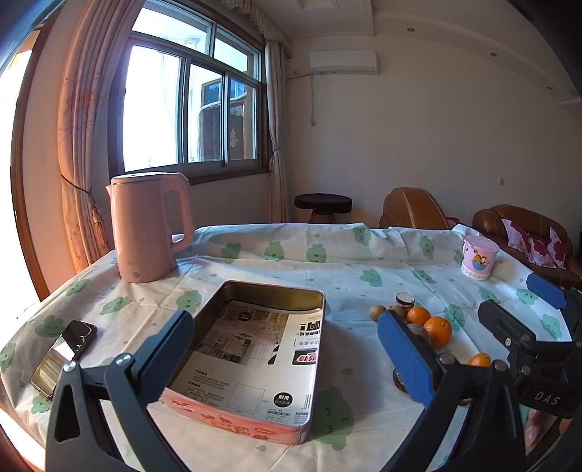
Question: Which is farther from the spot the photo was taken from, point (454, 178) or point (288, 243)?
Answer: point (454, 178)

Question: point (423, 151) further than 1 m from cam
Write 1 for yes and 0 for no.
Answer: 1

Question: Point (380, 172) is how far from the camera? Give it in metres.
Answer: 2.26

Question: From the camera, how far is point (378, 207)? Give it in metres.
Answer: 2.41

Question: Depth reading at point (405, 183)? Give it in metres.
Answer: 2.20

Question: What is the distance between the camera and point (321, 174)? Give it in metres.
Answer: 2.51

